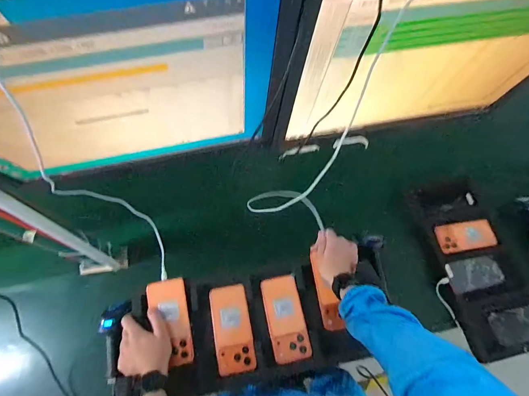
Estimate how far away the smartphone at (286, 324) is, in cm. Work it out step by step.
Edges: (276, 276), (294, 362)
True size parallel to the image plane ≈ 18.4 cm
Apparent size = √((294 − 276)² + (362 − 276)²) = 88 px
Focal length ≈ 310 px
Distance = focal length × true size / apparent size = 310 × 18.4 / 88 = 64.8 cm
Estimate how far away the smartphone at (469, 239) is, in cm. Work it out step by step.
Edges: (437, 241), (493, 231)
True size parallel to the image plane ≈ 16.1 cm
Apparent size = √((493 − 437)² + (241 − 231)²) = 57 px
Distance = focal length × true size / apparent size = 310 × 16.1 / 57 = 87.6 cm
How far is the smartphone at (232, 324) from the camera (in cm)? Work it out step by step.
Edges: (224, 286), (239, 373)
True size parallel to the image plane ≈ 18.5 cm
Apparent size = √((239 − 224)² + (373 − 286)²) = 88 px
Distance = focal length × true size / apparent size = 310 × 18.5 / 88 = 65.2 cm
